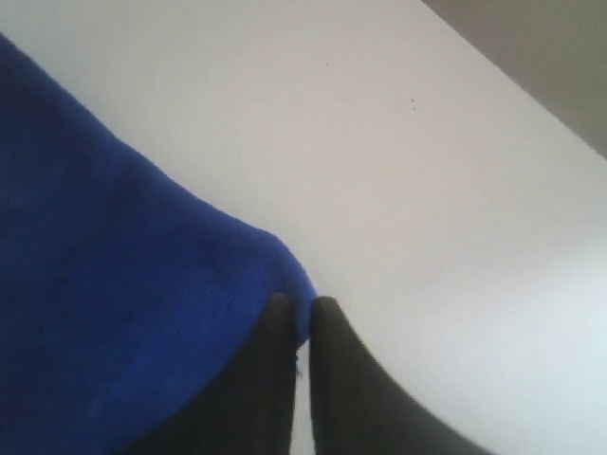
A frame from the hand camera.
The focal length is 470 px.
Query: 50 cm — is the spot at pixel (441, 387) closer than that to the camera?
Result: Yes
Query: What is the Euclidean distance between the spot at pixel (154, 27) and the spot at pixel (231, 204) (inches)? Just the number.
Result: 4.2
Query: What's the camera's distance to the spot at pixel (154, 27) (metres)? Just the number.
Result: 0.252
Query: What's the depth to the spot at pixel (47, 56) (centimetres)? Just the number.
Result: 22.3
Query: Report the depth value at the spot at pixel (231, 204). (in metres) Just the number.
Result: 0.228
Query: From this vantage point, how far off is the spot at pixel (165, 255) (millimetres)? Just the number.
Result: 187
